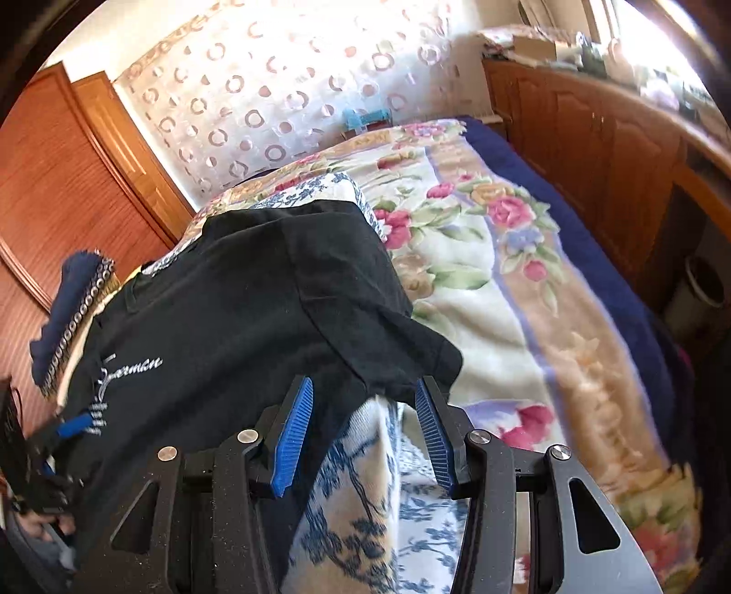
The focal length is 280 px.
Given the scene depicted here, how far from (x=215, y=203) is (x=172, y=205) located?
983mm

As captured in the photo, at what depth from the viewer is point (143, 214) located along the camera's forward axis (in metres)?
1.003

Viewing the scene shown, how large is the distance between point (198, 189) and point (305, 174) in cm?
151.6

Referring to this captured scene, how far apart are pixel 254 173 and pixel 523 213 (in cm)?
197.9

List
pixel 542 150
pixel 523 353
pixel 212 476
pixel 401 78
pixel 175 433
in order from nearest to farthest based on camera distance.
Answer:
1. pixel 212 476
2. pixel 175 433
3. pixel 523 353
4. pixel 542 150
5. pixel 401 78

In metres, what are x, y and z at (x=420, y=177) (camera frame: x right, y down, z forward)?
(0.162, -0.398, 0.763)

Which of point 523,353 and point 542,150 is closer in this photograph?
point 523,353

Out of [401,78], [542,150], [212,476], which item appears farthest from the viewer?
[401,78]

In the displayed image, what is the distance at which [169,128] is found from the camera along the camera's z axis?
4.647ft

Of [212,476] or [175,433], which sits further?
[175,433]

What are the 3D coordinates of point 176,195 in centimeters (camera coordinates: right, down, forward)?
(-157.8, -96.7, 181.2)

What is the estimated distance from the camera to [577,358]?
1.115 ft

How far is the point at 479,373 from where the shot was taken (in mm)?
387

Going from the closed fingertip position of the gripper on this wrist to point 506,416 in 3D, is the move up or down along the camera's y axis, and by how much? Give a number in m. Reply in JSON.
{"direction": "down", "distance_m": 0.110}

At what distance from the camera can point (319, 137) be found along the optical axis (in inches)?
66.37

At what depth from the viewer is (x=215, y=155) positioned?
1689 millimetres

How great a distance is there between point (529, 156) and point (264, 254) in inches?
67.85

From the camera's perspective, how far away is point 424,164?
2.647ft

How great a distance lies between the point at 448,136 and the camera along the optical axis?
2.973 ft

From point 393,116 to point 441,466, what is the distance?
201.2 centimetres

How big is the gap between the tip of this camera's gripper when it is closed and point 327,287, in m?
0.070

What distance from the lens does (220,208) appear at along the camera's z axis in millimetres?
1171

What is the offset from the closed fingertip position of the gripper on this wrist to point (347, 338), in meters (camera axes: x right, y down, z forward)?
(-0.011, -0.022, 0.021)

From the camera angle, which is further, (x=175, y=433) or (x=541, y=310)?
(x=541, y=310)

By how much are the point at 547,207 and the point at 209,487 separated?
73.7 centimetres

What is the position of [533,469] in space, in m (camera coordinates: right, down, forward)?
(0.049, 0.046, 0.061)

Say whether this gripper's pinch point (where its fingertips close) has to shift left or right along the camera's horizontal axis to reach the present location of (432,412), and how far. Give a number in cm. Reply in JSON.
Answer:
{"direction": "right", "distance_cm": 2.2}
